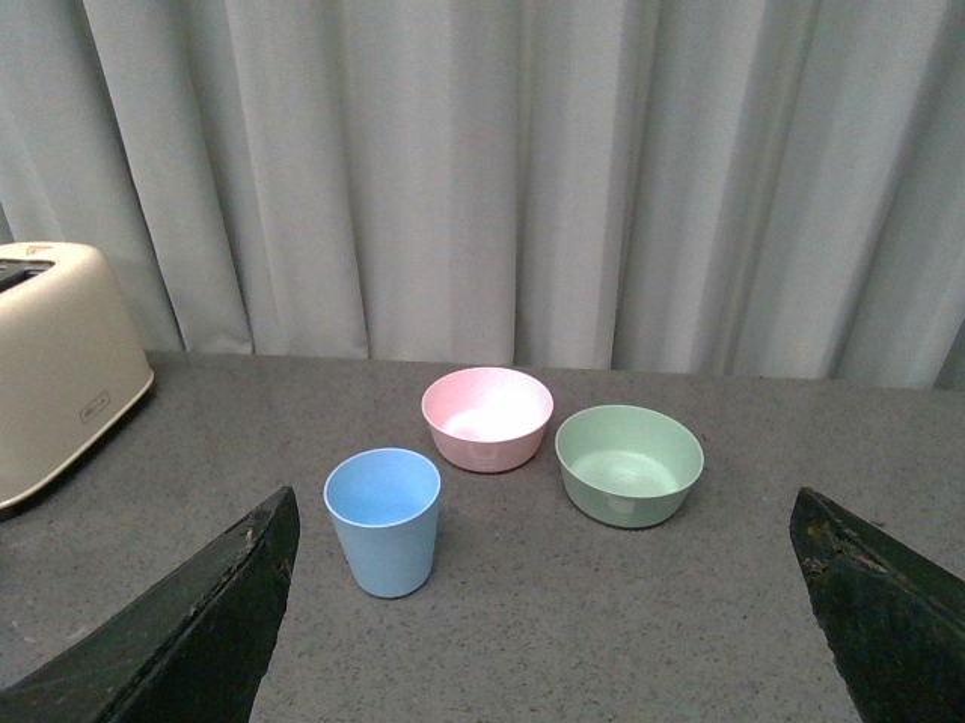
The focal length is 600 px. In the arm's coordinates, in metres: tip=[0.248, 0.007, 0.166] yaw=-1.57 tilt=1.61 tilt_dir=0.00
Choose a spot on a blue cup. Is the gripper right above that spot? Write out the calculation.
Blue cup: pixel (380, 496)
Going straight down, the gripper lands: below the picture
Gap right in the picture: about -0.089 m
Gap up in the picture: about 0.264 m
Picture right, in the arm's axes = (cos(yaw), sin(yaw)) = (cos(-1.57), sin(-1.57)) = (0.001, -1.000)
Picture up, in the arm's axes = (-sin(yaw), cos(yaw)) = (1.000, 0.001)
Move = gap right * picture right + gap up * picture up = -0.089 * (0.001, -1.000) + 0.264 * (1.000, 0.001) = (0.264, 0.089) m
Goal = tip + move = (0.248, 0.007) + (0.264, 0.089) = (0.512, 0.096) m
Length of the move = sqrt(0.264^2 + 0.089^2) = 0.279 m
Lined up (within 0.02 m)? 0.279 >= 0.02, so no
